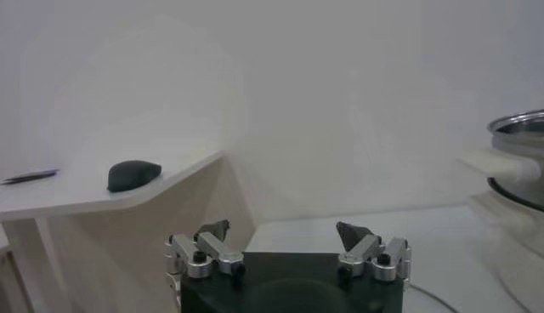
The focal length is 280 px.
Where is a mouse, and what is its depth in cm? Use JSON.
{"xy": [133, 173], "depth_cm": 44.3}
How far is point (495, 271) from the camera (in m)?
0.412
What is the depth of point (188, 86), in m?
0.683
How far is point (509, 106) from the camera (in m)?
0.564
